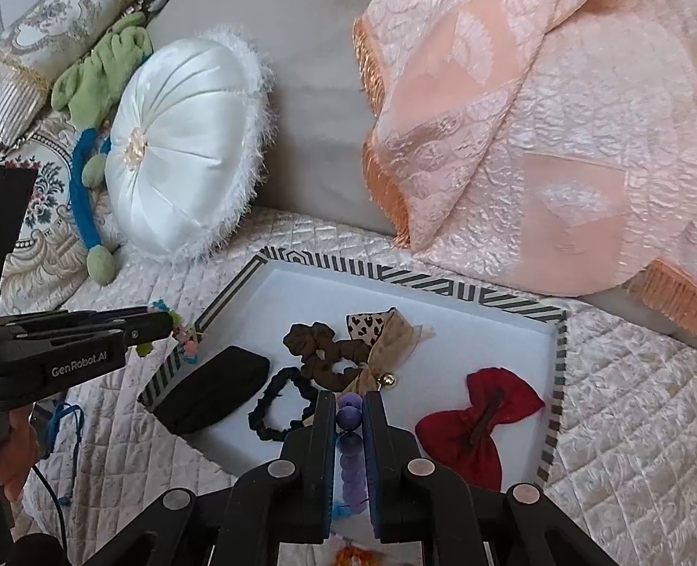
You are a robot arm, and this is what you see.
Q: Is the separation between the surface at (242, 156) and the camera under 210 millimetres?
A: no
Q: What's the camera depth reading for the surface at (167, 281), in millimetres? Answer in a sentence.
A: The surface at (167, 281) has a depth from the camera of 449 millimetres.
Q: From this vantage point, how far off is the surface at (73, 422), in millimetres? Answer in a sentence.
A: The range from the camera to the surface at (73, 422) is 281 millimetres.
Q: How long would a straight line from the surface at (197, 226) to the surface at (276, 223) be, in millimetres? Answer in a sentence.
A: The Euclidean distance from the surface at (197, 226) to the surface at (276, 223) measures 140 millimetres.
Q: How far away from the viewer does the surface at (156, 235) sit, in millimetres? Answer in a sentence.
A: The surface at (156, 235) sits 430 millimetres from the camera.
